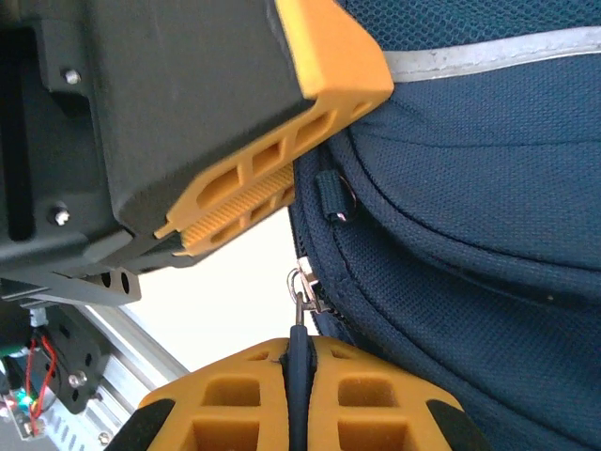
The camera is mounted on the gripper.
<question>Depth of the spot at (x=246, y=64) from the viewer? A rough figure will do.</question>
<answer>6cm</answer>
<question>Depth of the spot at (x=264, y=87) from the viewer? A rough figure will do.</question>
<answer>6cm</answer>
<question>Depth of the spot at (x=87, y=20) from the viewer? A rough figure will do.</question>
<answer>6cm</answer>
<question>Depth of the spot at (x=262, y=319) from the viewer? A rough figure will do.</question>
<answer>23cm</answer>
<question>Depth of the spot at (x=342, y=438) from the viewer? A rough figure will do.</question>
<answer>6cm</answer>
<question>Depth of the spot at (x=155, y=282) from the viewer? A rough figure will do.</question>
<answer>27cm</answer>
